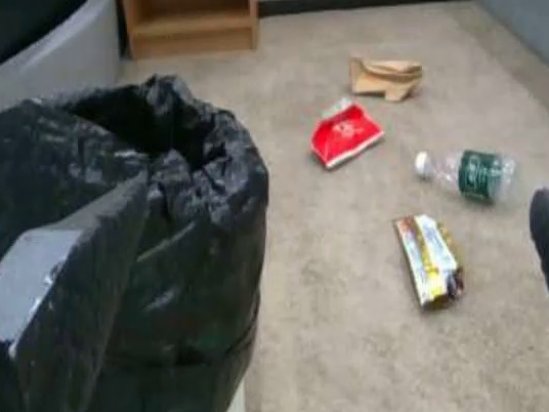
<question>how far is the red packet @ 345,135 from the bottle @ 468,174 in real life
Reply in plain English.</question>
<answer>About 272 mm.</answer>
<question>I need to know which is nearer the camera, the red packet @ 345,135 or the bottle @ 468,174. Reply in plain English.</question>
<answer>Closer: the bottle</answer>
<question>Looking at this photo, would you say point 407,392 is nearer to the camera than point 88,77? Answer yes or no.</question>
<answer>yes</answer>
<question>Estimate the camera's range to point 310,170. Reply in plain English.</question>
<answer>Around 991 mm.</answer>
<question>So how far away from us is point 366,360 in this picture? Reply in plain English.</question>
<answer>Point 366,360 sits about 618 mm away.</answer>
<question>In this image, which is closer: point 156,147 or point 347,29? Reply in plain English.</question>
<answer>Point 156,147 is closer.</answer>
